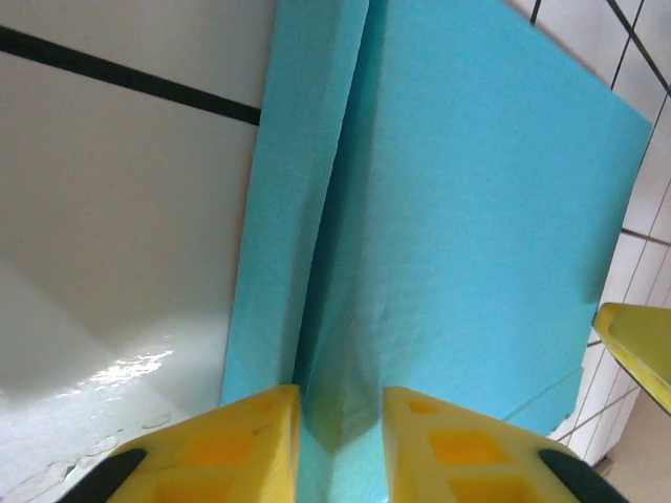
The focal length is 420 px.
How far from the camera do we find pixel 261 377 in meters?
0.097

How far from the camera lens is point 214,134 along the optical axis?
0.096 m

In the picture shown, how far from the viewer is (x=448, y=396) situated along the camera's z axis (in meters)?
0.127

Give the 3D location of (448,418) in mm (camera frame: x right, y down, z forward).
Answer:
(20, 29, 73)

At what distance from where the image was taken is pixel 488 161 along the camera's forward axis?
11.1cm

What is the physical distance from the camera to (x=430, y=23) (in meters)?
0.084

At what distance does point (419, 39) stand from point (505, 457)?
0.255 ft

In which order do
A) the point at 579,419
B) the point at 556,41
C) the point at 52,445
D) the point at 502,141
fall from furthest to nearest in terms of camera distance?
the point at 579,419 > the point at 556,41 > the point at 502,141 > the point at 52,445

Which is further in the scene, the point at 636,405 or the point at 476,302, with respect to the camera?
the point at 636,405

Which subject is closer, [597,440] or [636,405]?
[597,440]

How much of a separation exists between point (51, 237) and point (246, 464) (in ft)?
0.193

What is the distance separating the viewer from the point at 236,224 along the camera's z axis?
10.6 centimetres

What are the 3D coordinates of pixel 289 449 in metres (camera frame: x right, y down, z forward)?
(-0.008, 0.036, 0.076)

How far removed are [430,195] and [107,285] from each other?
7.5 cm

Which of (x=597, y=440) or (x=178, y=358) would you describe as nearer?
(x=178, y=358)

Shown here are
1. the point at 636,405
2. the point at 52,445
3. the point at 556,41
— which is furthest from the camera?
the point at 636,405

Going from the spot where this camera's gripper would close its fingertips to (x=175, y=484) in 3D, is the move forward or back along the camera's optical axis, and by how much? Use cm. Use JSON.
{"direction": "back", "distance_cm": 3.6}

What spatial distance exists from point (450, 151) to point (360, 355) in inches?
2.04

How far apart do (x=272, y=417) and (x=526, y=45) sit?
11.3 cm

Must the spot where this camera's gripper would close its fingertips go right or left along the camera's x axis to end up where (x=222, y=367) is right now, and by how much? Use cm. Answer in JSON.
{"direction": "left", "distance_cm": 3.3}

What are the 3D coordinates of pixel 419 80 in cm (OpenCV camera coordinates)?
(1.8, -3.6, 8.6)

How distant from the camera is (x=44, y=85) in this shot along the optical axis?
7.3 centimetres

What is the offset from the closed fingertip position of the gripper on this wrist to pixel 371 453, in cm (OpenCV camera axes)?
(0.8, 1.3, 0.5)

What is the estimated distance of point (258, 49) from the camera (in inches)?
3.78

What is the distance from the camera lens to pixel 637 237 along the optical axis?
0.351 metres

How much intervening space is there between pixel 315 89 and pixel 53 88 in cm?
4.8

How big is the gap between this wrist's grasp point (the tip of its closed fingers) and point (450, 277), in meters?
0.044
